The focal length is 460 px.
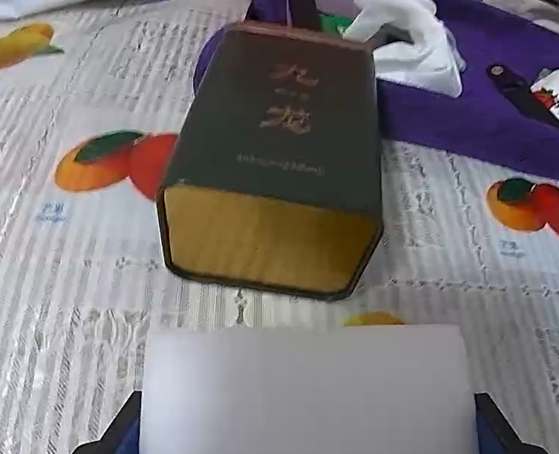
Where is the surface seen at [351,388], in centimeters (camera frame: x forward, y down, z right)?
(10.0, 3.7, 1.6)

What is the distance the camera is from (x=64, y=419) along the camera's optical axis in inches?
5.97

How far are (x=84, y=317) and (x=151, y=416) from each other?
102 mm

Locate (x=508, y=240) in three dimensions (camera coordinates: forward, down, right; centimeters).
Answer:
(23.9, 0.5, 13.2)

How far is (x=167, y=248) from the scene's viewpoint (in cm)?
18.3

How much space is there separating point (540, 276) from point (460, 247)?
0.053 metres

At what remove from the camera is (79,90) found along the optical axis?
0.271 metres

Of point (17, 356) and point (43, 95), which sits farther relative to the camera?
point (43, 95)

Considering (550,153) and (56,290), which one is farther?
(550,153)

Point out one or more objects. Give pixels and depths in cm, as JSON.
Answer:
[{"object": "white block", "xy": [307, 428], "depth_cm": 9.5}]

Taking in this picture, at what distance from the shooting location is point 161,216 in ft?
0.547

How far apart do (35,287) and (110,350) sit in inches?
1.96

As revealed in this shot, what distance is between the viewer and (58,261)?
0.640ft

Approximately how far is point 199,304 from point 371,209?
0.278ft

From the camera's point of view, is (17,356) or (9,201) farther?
(9,201)

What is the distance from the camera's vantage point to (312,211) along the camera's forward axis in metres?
0.154

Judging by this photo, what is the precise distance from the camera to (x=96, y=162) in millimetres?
234

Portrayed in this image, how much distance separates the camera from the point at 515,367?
0.621 ft
